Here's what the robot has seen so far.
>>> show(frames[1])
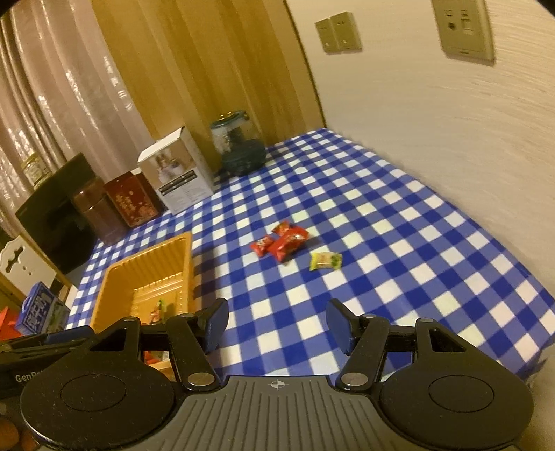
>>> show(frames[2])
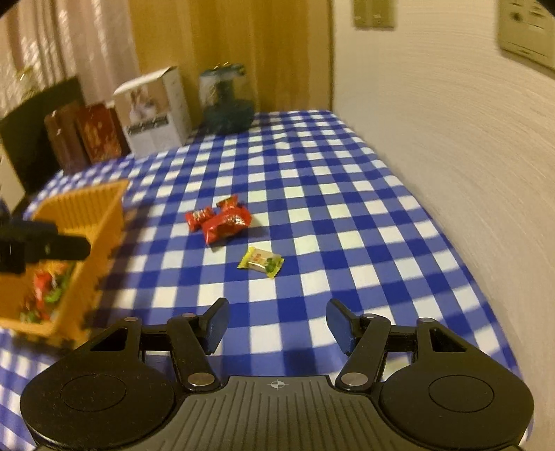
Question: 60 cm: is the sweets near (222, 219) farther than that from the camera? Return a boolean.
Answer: false

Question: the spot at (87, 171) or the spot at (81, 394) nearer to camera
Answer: Of the spot at (87, 171) and the spot at (81, 394), the lower depth value goes to the spot at (81, 394).

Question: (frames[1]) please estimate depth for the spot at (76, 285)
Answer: The image puts the spot at (76, 285) at a depth of 93.3 cm.

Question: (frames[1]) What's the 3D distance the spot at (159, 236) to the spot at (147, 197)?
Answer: The spot at (159, 236) and the spot at (147, 197) sit about 13.5 cm from each other.

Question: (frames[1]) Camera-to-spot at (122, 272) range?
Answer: The camera depth at the spot at (122, 272) is 47.2 cm.

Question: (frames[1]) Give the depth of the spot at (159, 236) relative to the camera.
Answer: From the look of it, the spot at (159, 236) is 63.0 cm from the camera.

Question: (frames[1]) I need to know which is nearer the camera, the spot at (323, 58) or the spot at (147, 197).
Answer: Comparing how far the spot at (323, 58) and the spot at (147, 197) are from the camera, the nearer is the spot at (323, 58).

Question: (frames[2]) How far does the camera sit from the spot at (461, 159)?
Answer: The camera depth at the spot at (461, 159) is 25.3 cm.

